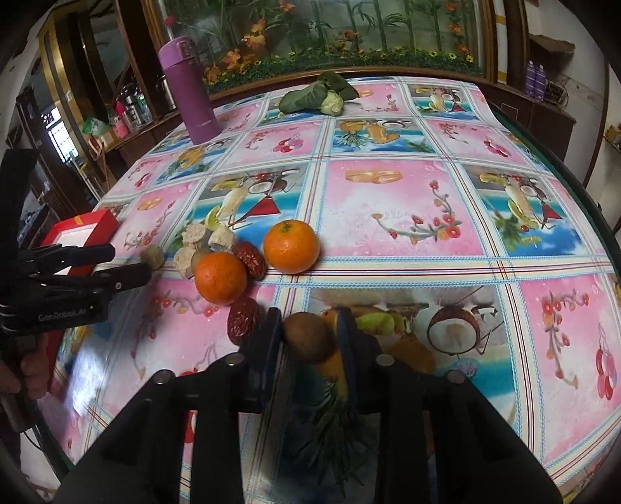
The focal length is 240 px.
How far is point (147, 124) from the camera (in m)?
1.165
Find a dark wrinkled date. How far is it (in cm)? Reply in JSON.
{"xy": [244, 315], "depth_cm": 12.6}
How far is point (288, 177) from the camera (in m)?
0.234
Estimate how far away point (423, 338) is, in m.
0.113
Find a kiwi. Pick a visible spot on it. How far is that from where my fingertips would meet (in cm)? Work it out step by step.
Where the fingertips would meet: at (309, 321), depth ≈ 12.9 cm
Kiwi: at (309, 336), depth ≈ 10.9 cm
Forward = object depth − fingertip depth = 10.9 − 12.9 = -2.0 cm
Right of the fingertips ≈ 0.0 cm
Down from the fingertips ≈ 0.2 cm
Straight-line distance = √(forward² + right² + down²) = √((-2.0)² + 0.0² + 0.2²) = 2.0 cm
